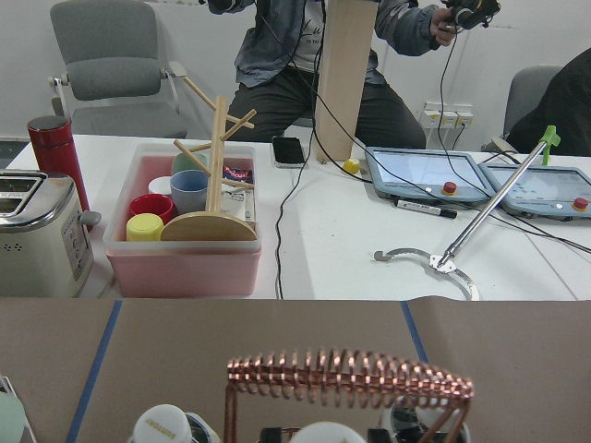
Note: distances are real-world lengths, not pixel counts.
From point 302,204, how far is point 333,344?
48.0cm

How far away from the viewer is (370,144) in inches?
54.04

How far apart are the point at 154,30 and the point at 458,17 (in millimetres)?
1519

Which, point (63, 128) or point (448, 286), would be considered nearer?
point (63, 128)

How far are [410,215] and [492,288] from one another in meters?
0.250

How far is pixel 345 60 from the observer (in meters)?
1.003

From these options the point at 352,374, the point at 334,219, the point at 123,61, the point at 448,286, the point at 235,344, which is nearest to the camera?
the point at 352,374

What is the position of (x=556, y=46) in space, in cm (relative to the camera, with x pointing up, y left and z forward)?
(99.0, -145.2, 238.2)

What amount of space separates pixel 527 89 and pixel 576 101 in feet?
1.087

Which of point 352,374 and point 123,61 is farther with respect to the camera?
point 123,61

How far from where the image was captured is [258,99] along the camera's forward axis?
51.75 inches

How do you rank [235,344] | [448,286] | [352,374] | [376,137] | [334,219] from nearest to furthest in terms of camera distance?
[352,374] < [235,344] < [448,286] < [334,219] < [376,137]

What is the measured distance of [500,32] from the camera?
231.3 cm

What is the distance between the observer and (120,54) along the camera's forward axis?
2.040m

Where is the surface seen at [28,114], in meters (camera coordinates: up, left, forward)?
(0.574, 1.407, 2.249)

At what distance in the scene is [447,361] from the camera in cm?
55.0

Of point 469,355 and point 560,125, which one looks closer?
point 469,355

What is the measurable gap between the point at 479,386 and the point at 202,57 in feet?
6.889

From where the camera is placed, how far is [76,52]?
194.7 cm

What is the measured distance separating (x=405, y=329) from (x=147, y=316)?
13.66 inches

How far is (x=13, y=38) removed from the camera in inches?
79.67

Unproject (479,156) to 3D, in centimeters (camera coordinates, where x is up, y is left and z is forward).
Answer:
(19.3, -52.4, 122.5)

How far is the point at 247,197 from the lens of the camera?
2.631 ft
